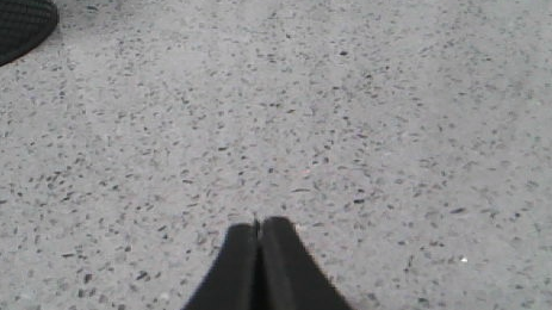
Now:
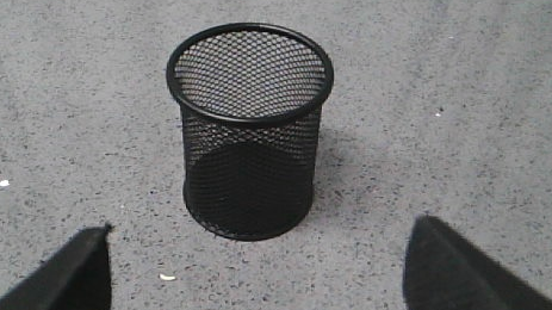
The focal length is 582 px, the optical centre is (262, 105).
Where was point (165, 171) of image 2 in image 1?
out of view
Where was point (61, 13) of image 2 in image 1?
out of view
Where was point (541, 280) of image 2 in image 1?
[345, 15]
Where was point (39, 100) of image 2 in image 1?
out of view
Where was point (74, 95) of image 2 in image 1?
out of view
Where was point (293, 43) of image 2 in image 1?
out of view
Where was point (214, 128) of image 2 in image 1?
out of view
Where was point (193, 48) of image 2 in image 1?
out of view
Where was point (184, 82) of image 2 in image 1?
out of view
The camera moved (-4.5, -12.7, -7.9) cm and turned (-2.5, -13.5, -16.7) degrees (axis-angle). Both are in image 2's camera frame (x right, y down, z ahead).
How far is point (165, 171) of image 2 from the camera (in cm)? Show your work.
Same point in image 1: out of view, so can't triangulate
Estimated depth ≈ 38.1 cm
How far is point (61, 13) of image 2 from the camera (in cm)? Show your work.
Same point in image 1: out of view, so can't triangulate
Estimated depth ≈ 52.5 cm
